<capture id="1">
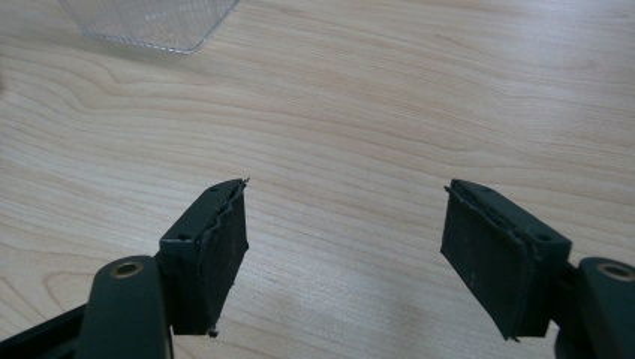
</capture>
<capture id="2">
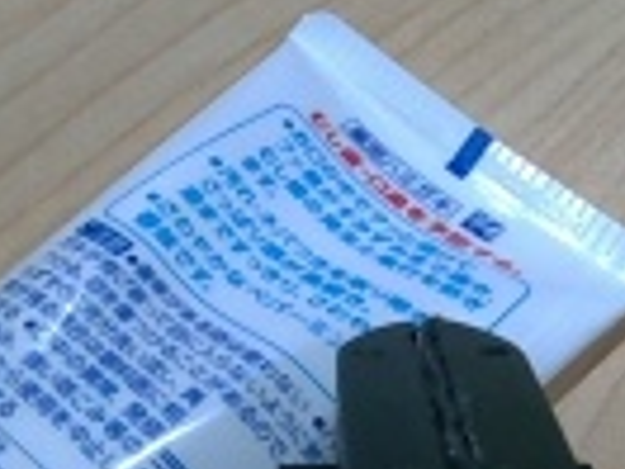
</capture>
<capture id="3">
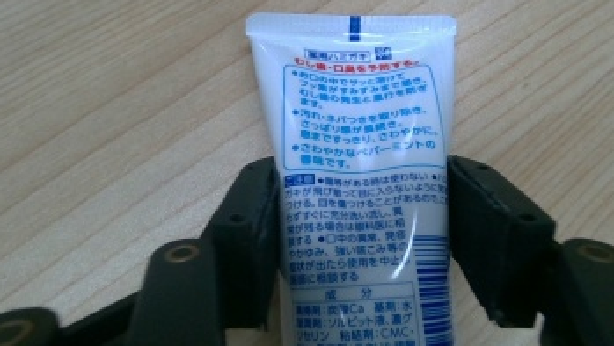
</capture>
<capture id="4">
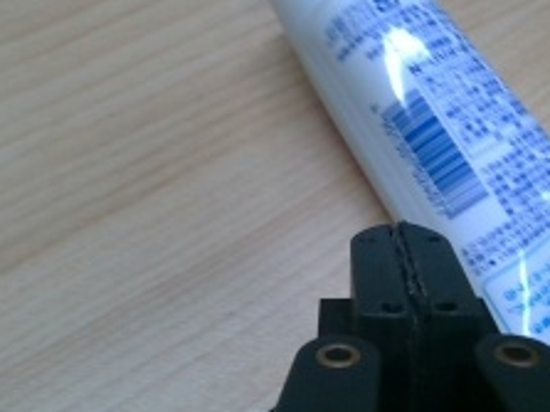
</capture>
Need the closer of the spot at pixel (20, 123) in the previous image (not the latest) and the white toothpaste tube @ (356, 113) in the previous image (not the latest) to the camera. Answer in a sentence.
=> The closer one is the white toothpaste tube @ (356, 113) in the previous image (not the latest).
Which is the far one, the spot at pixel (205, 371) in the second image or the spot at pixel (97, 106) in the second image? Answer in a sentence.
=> It would be the spot at pixel (97, 106) in the second image.
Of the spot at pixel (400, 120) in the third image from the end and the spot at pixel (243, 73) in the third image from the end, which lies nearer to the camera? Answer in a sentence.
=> I'd say the spot at pixel (400, 120) in the third image from the end.
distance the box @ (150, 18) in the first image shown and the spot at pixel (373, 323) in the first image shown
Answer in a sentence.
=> They're about 22.4 cm apart.
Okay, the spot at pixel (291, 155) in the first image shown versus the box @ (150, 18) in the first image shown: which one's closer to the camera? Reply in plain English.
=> Going with the spot at pixel (291, 155) in the first image shown.
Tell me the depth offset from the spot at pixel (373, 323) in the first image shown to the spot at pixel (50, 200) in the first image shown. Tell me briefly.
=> Just about 3.7 cm.
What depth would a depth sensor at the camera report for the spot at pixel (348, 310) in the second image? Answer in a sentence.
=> I'd say 11.2 cm.
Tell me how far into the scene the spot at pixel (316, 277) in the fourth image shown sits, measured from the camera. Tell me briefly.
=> 14.5 cm from the camera.
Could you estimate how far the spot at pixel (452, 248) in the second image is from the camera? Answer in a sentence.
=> It's 11.9 cm away.
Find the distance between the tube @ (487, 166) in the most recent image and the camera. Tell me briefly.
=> Looks like 12.5 cm.
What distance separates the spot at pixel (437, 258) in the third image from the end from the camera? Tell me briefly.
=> Somewhere near 11.8 cm.
